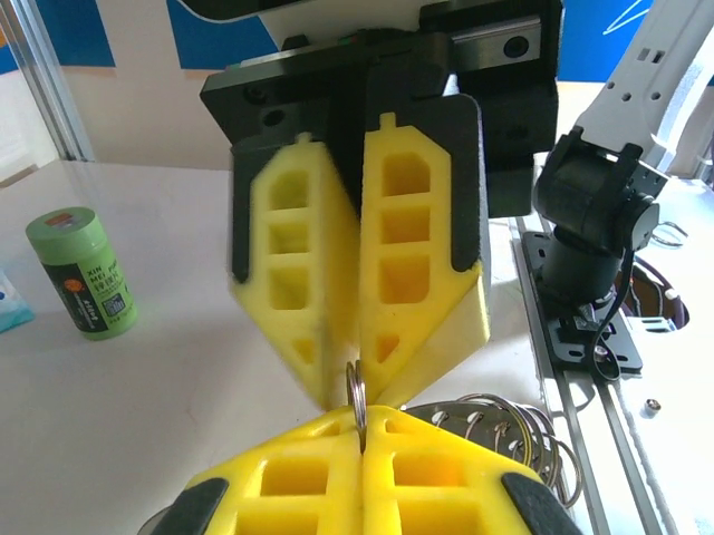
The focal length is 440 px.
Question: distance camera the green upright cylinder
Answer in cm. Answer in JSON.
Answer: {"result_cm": 34.1}

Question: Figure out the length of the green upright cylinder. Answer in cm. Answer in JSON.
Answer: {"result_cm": 11.4}

